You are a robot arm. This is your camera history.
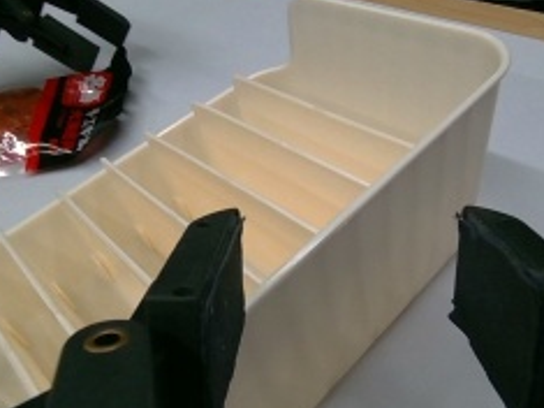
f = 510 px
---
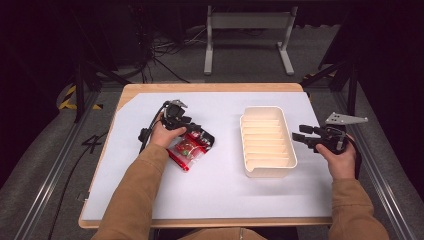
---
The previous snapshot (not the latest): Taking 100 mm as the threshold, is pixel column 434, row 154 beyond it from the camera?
Yes
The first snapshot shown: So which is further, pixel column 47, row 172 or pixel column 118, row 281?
pixel column 47, row 172
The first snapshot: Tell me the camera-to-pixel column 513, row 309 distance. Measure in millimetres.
74
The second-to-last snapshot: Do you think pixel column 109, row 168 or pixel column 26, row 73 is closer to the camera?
pixel column 109, row 168
